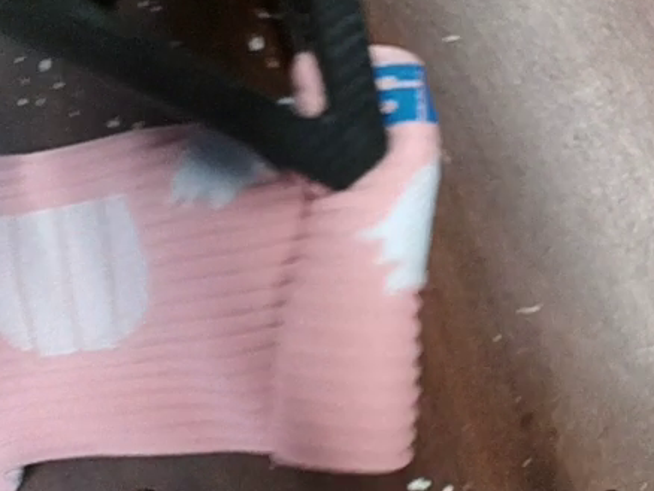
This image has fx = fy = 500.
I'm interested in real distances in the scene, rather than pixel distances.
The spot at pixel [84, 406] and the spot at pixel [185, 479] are 3.6 cm apart.
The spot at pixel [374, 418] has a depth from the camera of 9.4 cm.
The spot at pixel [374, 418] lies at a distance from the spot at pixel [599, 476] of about 6.2 cm.
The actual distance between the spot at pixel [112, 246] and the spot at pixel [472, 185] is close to 8.9 cm.
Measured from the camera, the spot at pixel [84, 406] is 12.7 cm away.
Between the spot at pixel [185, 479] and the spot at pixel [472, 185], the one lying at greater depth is the spot at pixel [185, 479].
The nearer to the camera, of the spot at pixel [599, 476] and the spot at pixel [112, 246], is the spot at pixel [599, 476].
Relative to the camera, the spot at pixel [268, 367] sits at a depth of 11.0 cm.
